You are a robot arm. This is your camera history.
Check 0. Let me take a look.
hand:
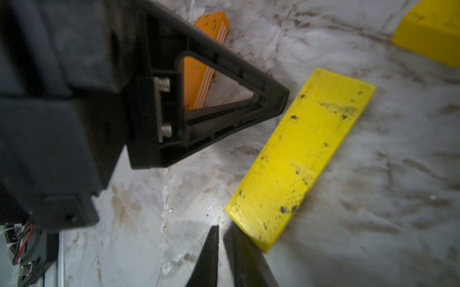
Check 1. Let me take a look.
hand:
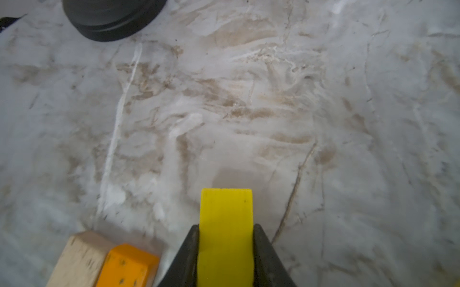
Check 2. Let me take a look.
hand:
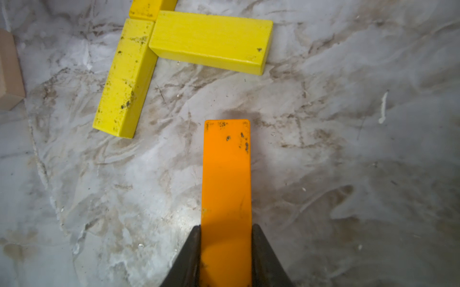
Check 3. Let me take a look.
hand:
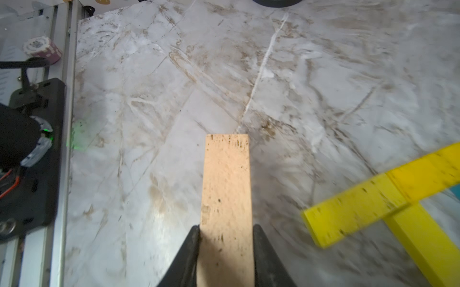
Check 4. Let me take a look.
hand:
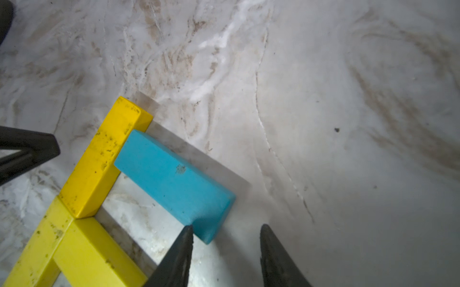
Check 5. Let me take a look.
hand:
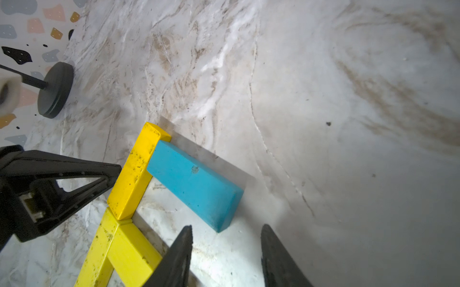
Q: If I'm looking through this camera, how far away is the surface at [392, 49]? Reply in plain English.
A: Looking through the camera, the surface at [392, 49] is about 9.4 centimeters away.
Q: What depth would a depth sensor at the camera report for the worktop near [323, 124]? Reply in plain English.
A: The scene depth at the worktop near [323, 124] is 10.3 centimeters.
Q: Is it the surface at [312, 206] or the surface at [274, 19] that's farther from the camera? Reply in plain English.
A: Of the surface at [312, 206] and the surface at [274, 19], the camera is farther from the surface at [274, 19].
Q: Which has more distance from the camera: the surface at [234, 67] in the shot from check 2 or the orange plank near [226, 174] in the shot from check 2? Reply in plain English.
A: Ranking the orange plank near [226, 174] in the shot from check 2 and the surface at [234, 67] in the shot from check 2 by depth, the farther comes out as the surface at [234, 67] in the shot from check 2.
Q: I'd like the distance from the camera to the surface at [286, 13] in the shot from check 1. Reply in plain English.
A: The surface at [286, 13] in the shot from check 1 has a depth from the camera of 14.5 centimeters.
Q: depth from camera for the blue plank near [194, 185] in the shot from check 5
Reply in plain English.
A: The blue plank near [194, 185] in the shot from check 5 lies at roughly 12.1 centimeters from the camera.
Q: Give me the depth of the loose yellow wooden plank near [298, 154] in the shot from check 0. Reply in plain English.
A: Measured from the camera, the loose yellow wooden plank near [298, 154] in the shot from check 0 is 7.9 centimeters away.
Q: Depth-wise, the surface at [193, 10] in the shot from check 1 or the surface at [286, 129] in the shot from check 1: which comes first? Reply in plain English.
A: Looking at the surface at [193, 10] in the shot from check 1 and the surface at [286, 129] in the shot from check 1, what sits nearer the lens is the surface at [286, 129] in the shot from check 1.
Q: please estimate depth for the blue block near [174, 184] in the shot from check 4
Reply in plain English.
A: The depth of the blue block near [174, 184] in the shot from check 4 is 10.4 centimeters.
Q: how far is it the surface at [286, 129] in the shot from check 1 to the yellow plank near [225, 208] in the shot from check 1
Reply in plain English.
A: Straight-line distance, the surface at [286, 129] in the shot from check 1 to the yellow plank near [225, 208] in the shot from check 1: 6.7 centimeters.
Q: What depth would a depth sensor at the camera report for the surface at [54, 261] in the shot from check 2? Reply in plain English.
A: Looking through the camera, the surface at [54, 261] in the shot from check 2 is about 14.2 centimeters away.
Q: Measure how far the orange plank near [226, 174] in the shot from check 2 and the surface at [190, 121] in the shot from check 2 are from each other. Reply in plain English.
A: The actual distance between the orange plank near [226, 174] in the shot from check 2 and the surface at [190, 121] in the shot from check 2 is close to 5.5 centimeters.
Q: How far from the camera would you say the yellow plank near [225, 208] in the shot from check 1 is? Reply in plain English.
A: The distance between the camera and the yellow plank near [225, 208] in the shot from check 1 comes out to 9.1 centimeters.
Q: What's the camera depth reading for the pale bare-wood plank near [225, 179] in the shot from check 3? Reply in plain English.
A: The pale bare-wood plank near [225, 179] in the shot from check 3 has a depth from the camera of 9.6 centimeters.
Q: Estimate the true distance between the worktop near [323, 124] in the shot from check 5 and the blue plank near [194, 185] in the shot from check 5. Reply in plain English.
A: distance from the worktop near [323, 124] in the shot from check 5 to the blue plank near [194, 185] in the shot from check 5 is roughly 9.8 centimeters
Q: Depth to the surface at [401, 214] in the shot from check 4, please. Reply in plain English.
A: The surface at [401, 214] in the shot from check 4 lies at roughly 8.4 centimeters from the camera.
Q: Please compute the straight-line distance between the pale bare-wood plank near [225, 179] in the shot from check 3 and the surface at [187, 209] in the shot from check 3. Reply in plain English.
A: From the pale bare-wood plank near [225, 179] in the shot from check 3 to the surface at [187, 209] in the shot from check 3 it is 9.5 centimeters.
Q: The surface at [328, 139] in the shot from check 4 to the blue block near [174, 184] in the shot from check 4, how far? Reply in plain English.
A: A straight line from the surface at [328, 139] in the shot from check 4 to the blue block near [174, 184] in the shot from check 4 would be 10.0 centimeters long.
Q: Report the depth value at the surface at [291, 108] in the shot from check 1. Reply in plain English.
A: The surface at [291, 108] in the shot from check 1 has a depth from the camera of 12.1 centimeters.
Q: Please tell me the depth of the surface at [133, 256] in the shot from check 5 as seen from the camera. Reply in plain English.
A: The depth of the surface at [133, 256] in the shot from check 5 is 13.6 centimeters.
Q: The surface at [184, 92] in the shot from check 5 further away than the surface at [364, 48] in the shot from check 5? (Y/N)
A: Y
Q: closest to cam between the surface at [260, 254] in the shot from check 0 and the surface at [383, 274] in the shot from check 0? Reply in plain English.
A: When the surface at [260, 254] in the shot from check 0 and the surface at [383, 274] in the shot from check 0 are compared by distance to the camera, the closer is the surface at [383, 274] in the shot from check 0.
